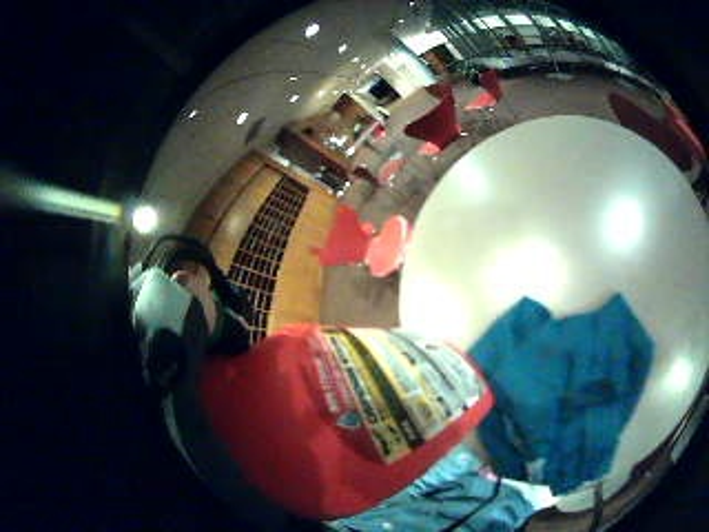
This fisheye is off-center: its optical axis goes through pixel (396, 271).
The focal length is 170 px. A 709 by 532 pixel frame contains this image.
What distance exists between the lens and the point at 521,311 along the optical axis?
231 mm
